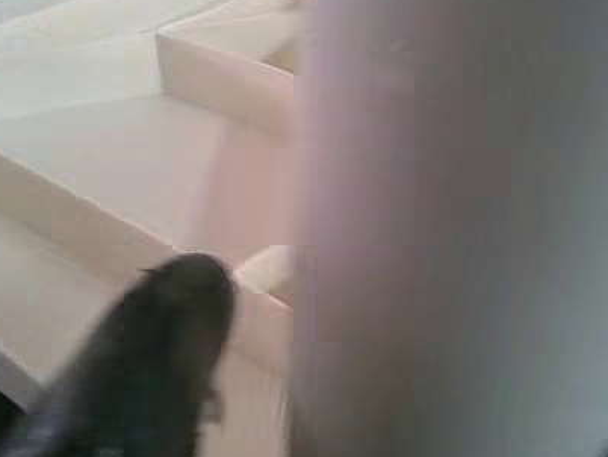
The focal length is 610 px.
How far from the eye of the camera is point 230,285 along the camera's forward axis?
9.2cm

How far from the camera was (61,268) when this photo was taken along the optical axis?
0.189 m

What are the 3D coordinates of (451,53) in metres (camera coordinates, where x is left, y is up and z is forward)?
(-0.013, 0.015, 0.051)

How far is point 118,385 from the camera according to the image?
0.214 feet

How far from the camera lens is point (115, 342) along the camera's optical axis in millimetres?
71

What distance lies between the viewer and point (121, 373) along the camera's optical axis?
67mm

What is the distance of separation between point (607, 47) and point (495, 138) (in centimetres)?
1.1

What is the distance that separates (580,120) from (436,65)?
13 millimetres

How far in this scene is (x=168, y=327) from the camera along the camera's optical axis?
0.245 feet

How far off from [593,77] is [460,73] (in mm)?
11

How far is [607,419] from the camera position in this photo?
5.9 cm

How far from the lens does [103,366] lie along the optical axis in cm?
6.7

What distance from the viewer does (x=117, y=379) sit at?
66 millimetres

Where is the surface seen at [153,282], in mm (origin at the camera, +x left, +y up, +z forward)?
(20, -7, 84)

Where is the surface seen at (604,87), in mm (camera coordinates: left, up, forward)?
(-25, 12, 51)
